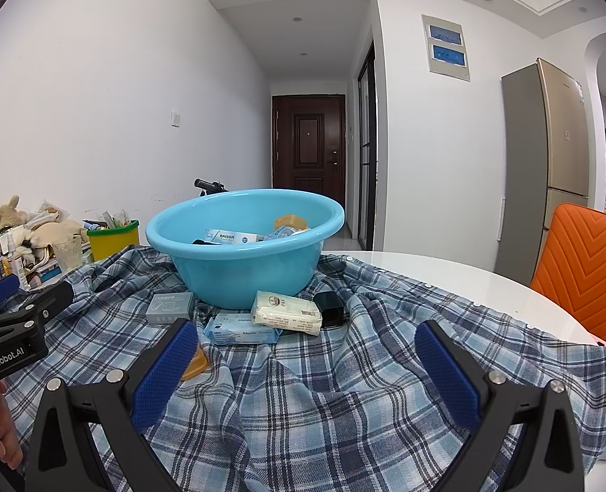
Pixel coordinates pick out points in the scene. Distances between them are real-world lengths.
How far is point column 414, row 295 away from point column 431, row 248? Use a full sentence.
Measured in 3D, the distance from point column 414, row 295 to point column 431, row 248 is 1.45 m.

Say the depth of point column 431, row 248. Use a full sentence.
In camera coordinates, point column 431, row 248 has a depth of 1.62 m.

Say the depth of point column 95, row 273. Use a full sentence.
The camera sees point column 95, row 273 at a depth of 0.36 m.

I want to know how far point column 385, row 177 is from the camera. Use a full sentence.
Judging by eye, point column 385, row 177 is 1.56 m from the camera.

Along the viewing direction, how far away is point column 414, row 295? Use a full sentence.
Judging by eye, point column 414, row 295 is 0.36 m from the camera.

